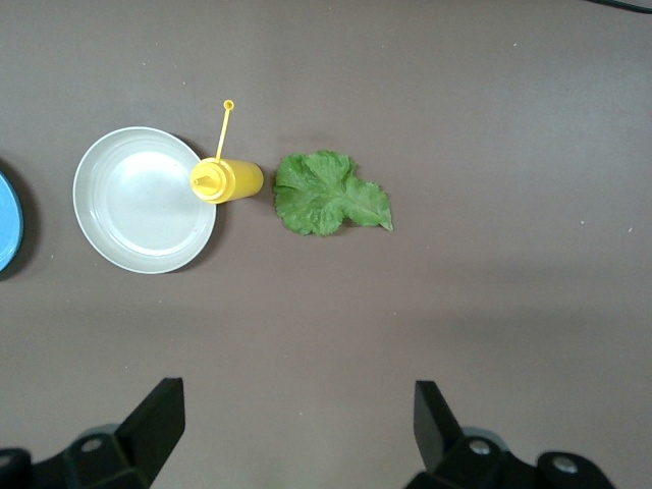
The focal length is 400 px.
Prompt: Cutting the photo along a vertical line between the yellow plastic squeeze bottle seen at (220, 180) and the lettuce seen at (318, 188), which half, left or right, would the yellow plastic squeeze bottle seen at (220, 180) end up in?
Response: left

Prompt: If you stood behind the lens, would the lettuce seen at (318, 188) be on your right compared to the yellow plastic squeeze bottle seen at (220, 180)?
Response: yes

